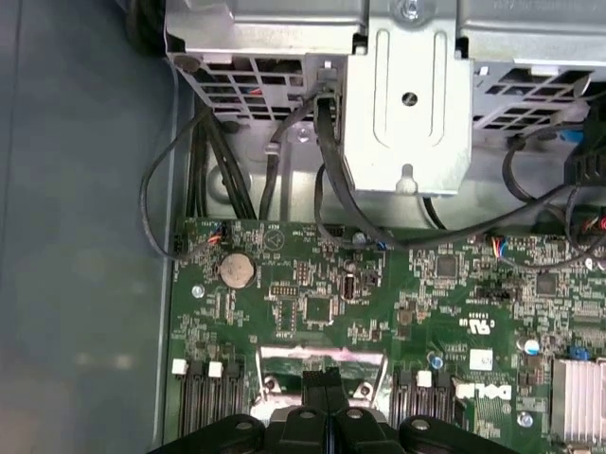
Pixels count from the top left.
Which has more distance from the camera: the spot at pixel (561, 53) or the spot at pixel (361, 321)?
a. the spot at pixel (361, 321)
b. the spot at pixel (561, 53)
a. the spot at pixel (361, 321)

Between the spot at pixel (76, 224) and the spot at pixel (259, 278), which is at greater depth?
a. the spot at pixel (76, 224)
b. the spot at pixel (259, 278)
b. the spot at pixel (259, 278)

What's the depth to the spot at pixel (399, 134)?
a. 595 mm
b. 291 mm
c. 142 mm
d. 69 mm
c. 142 mm

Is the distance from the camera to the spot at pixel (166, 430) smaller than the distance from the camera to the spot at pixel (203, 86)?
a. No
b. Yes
a. No

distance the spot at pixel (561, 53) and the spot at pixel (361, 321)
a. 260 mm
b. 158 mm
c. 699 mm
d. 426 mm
b. 158 mm

